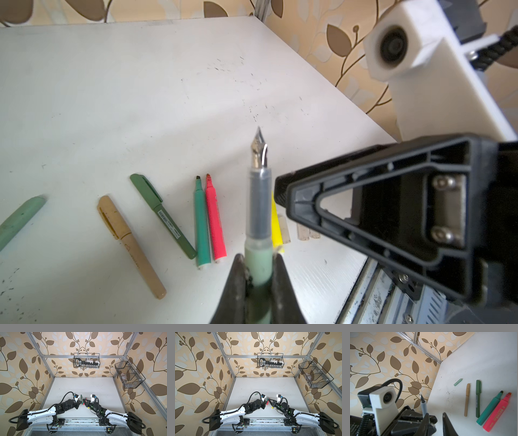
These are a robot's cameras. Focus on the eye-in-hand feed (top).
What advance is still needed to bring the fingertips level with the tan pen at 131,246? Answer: 8.5 cm
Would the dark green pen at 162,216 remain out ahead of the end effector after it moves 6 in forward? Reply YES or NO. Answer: NO
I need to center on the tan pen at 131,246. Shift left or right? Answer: left
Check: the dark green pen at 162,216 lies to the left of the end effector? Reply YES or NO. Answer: YES
